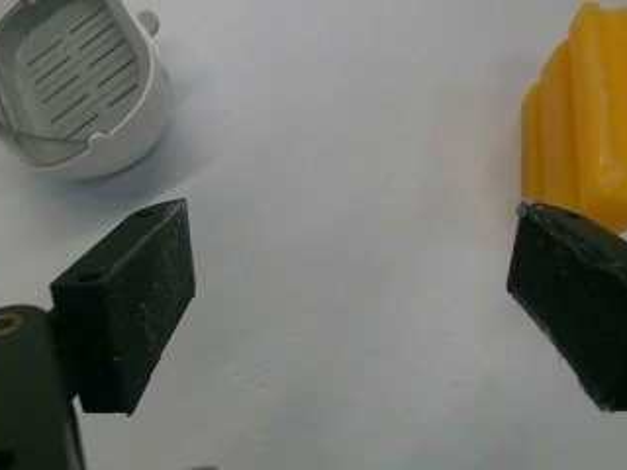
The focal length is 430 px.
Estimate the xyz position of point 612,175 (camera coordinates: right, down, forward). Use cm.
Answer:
(11.5, -2.3, 16.0)

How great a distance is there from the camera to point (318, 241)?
0.726ft

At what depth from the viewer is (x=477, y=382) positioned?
18.8 cm

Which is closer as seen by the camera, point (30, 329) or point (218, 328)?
point (30, 329)

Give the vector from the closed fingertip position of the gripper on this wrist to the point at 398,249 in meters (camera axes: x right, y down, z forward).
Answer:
(0.031, 0.005, 0.106)

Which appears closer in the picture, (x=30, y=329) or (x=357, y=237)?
(x=30, y=329)

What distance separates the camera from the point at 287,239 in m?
0.223

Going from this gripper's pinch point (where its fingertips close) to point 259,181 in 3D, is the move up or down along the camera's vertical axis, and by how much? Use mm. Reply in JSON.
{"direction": "up", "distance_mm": 32}

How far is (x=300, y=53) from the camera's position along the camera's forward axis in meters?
0.278

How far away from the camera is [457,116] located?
25.2 centimetres

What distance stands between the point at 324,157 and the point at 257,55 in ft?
0.301

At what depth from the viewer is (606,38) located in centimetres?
18.9

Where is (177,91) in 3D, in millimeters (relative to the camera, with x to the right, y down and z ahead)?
(-86, -91, 270)

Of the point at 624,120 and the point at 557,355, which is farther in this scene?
the point at 557,355

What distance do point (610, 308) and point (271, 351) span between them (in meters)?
0.151

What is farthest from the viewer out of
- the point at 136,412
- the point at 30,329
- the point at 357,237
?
the point at 357,237

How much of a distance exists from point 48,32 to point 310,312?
8.89 inches

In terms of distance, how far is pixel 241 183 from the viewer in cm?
23.9

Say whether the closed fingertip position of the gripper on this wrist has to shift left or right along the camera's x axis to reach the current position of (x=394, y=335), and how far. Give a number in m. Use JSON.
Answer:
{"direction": "right", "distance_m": 0.025}

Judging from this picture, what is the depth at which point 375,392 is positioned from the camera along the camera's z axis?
0.618 feet

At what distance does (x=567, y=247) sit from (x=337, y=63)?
223 millimetres

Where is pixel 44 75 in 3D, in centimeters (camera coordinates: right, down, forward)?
(-15.3, -9.1, 24.4)

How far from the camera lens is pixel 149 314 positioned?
0.280ft

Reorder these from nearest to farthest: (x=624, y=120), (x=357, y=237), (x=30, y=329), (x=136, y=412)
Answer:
(x=30, y=329) → (x=624, y=120) → (x=136, y=412) → (x=357, y=237)

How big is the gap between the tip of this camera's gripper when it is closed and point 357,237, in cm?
11.1

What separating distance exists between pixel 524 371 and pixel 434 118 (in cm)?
14.8

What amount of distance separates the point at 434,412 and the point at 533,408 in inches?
1.73
